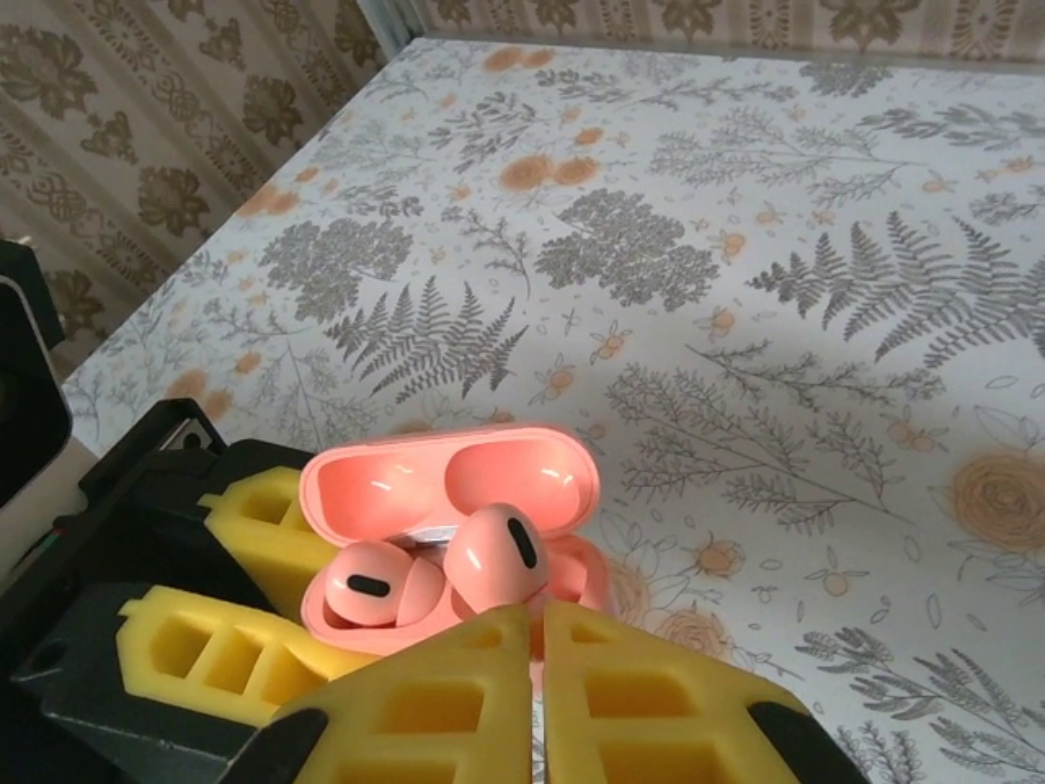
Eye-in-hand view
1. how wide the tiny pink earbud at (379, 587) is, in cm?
about 2.0 cm
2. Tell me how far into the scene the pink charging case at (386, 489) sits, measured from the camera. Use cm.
about 12.5 cm
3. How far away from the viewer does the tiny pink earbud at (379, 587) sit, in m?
about 0.113 m
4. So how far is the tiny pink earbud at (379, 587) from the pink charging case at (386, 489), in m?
about 0.020 m
